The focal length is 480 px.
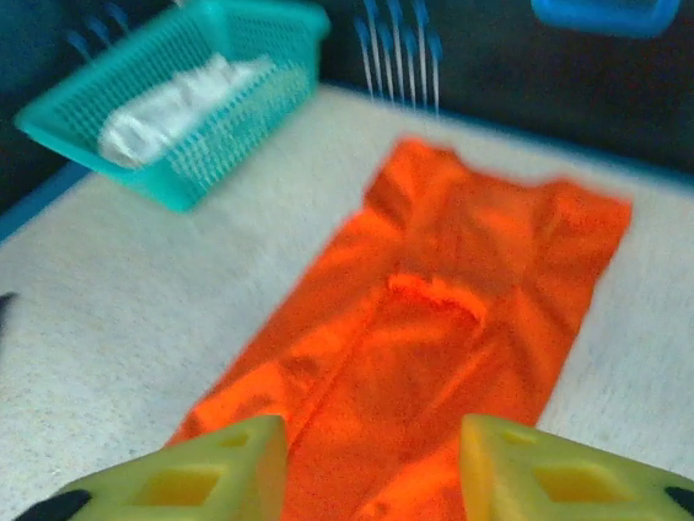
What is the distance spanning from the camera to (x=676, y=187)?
0.484 metres

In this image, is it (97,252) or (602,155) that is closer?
(602,155)

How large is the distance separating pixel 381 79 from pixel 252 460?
66.3 centimetres

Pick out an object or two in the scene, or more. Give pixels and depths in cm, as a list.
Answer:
- orange t-shirt (462, 294): 43.0 cm
- green basket (254, 35): 72.9 cm

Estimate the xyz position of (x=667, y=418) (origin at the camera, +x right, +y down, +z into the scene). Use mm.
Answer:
(246, 121, 357)

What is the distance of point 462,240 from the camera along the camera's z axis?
477 millimetres

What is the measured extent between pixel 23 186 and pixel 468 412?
0.681 metres

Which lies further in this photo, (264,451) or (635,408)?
(635,408)

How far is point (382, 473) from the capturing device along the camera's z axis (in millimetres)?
369

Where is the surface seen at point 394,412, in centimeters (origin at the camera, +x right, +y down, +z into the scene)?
(4.0, 12.6, 39.8)

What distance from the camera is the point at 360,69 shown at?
681 millimetres

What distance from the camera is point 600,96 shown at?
1.621 ft

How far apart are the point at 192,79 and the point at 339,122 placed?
0.251 m

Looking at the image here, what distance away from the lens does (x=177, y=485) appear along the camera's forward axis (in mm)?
73

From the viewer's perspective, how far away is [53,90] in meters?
0.679

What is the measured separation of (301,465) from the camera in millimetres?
386

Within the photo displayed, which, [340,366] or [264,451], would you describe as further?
[340,366]

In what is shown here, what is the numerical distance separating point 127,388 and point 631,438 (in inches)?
17.41
